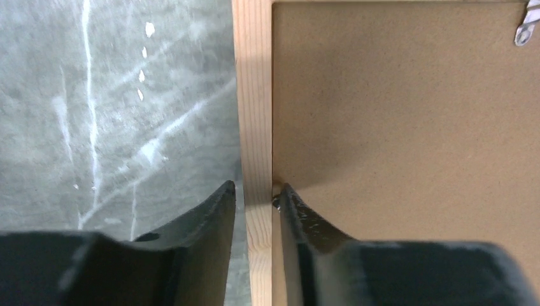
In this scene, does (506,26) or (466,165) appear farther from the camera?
(466,165)

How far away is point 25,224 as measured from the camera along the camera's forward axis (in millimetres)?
158

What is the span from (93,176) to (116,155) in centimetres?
1.9

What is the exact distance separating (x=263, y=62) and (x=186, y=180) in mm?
79

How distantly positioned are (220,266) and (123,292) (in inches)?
2.41

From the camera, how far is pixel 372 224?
0.179m

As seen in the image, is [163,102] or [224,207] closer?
[224,207]

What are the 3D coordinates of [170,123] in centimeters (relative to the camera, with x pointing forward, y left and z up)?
(13.5, 4.9, 1.5)

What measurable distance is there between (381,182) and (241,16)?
0.384 ft

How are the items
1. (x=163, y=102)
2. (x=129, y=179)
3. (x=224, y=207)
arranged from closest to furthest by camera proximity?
(x=224, y=207) < (x=163, y=102) < (x=129, y=179)

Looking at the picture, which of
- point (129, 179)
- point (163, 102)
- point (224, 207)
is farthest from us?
point (129, 179)

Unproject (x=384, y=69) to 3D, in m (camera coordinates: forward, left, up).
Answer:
(0.127, -0.053, 0.039)

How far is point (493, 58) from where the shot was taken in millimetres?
128

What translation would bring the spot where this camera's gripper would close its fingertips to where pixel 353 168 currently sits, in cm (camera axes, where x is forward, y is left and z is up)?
(0.5, -5.3, 1.0)

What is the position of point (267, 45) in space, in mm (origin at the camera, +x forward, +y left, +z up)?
(113, 1, 45)

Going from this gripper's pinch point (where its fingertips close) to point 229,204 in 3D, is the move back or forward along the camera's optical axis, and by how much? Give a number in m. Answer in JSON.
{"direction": "back", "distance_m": 0.033}

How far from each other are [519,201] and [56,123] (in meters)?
0.274

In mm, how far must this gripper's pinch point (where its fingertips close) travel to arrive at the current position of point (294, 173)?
22

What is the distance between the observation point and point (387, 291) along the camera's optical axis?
3.0 cm

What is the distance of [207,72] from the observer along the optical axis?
0.124 m

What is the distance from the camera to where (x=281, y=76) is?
0.410 ft

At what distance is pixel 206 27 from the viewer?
0.114 metres

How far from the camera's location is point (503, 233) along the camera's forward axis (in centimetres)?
19.5

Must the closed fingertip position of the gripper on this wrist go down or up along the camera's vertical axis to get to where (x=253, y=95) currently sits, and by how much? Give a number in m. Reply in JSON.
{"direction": "up", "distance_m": 0.044}

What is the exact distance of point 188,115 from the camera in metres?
0.134
